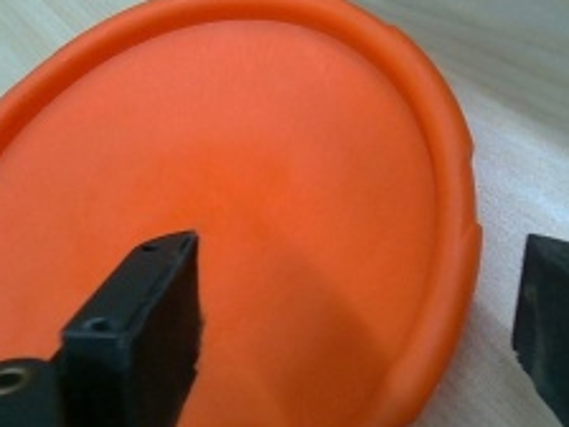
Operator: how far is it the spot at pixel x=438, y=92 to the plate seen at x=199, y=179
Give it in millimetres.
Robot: 68 mm
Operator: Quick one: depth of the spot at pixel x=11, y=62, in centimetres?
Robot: 21.9 cm
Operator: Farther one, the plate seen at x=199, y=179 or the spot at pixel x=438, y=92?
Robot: the plate seen at x=199, y=179
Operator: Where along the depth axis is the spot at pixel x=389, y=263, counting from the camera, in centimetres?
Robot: 12.3 cm
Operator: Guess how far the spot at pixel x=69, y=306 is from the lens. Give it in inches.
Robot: 5.8 in
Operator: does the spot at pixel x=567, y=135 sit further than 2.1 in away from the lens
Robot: yes
